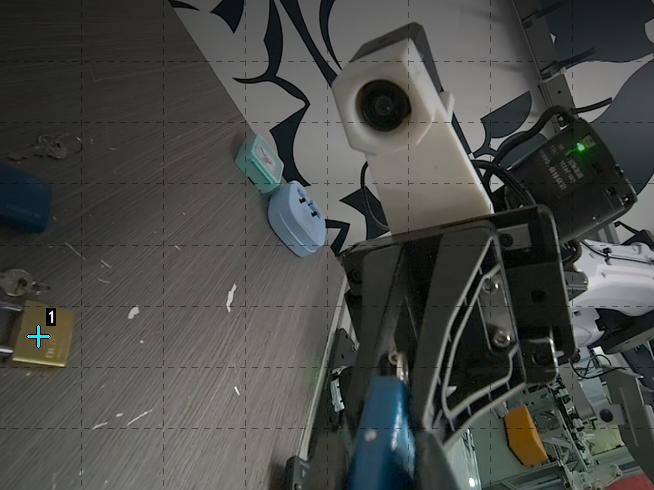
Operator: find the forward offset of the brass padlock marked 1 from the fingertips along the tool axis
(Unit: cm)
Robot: 11.9
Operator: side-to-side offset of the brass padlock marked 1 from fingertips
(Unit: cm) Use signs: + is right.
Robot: -19.6
